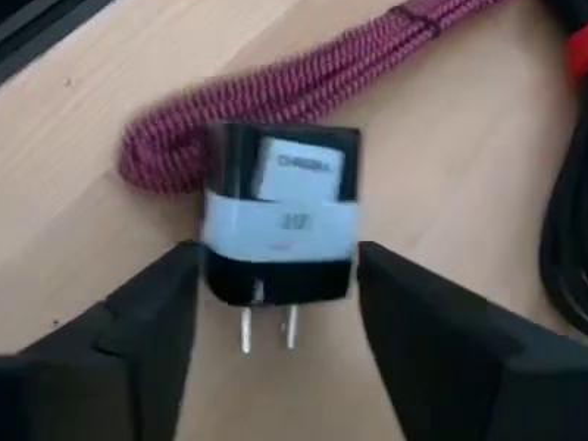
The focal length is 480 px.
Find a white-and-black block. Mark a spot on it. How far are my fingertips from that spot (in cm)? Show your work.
Where the fingertips would meet: at (275, 260), depth ≈ 10.9 cm
White-and-black block: at (281, 235), depth ≈ 10.2 cm
Forward = object depth - fingertip depth = 10.2 - 10.9 = -0.7 cm
Right of the fingertips ≈ 0.1 cm
Down from the fingertips ≈ -0.6 cm
Total distance = sqrt(forward^2 + right^2 + down^2) = sqrt((-0.7)^2 + 0.1^2 + (-0.6)^2) = 0.9 cm
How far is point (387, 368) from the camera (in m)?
0.088
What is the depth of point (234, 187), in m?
0.101
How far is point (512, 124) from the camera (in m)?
0.152
